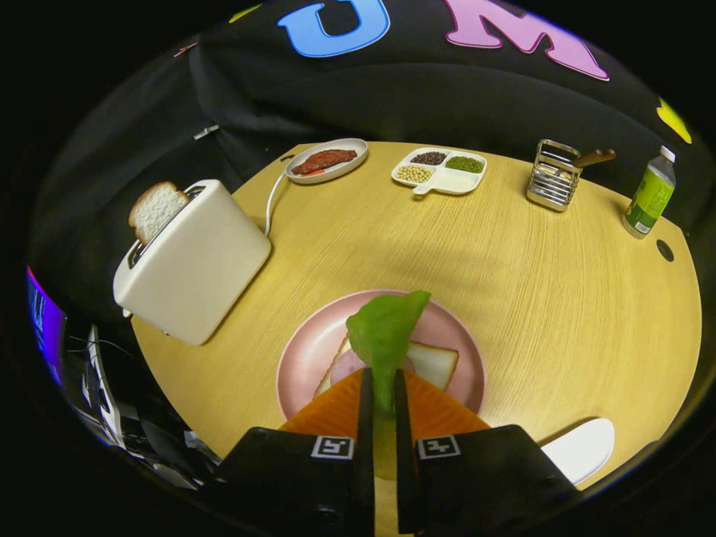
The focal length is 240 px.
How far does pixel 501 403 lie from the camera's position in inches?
6.67

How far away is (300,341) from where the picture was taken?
9.56 inches

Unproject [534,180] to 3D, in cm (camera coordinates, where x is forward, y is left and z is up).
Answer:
(28.5, -26.8, 16.4)

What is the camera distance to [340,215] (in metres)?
0.40

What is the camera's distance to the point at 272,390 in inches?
9.71

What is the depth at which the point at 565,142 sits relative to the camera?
30.7cm

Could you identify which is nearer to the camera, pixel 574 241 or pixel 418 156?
pixel 574 241

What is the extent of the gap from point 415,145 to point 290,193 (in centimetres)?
31.9

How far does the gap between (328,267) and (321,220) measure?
0.12 metres

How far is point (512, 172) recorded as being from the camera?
36.0 centimetres

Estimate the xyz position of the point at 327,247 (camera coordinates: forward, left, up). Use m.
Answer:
(0.360, 0.045, 0.035)

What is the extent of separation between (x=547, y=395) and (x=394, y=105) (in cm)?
70.0

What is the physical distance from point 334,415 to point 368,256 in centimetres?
25.7

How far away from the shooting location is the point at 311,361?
239 millimetres

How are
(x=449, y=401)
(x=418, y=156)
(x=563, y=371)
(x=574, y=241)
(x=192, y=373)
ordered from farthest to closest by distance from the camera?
(x=418, y=156), (x=192, y=373), (x=574, y=241), (x=563, y=371), (x=449, y=401)

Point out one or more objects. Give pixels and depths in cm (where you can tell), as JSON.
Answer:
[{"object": "green leaf", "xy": [384, 336]}, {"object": "green bottle", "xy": [649, 195]}, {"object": "white toaster", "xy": [198, 260], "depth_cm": 26.0}, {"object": "wire rack", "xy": [556, 175]}, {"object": "white tray", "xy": [582, 450]}, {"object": "pink plate", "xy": [303, 350], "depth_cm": 24.3}]

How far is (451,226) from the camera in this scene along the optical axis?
319 millimetres

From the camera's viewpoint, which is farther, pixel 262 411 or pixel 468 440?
pixel 262 411
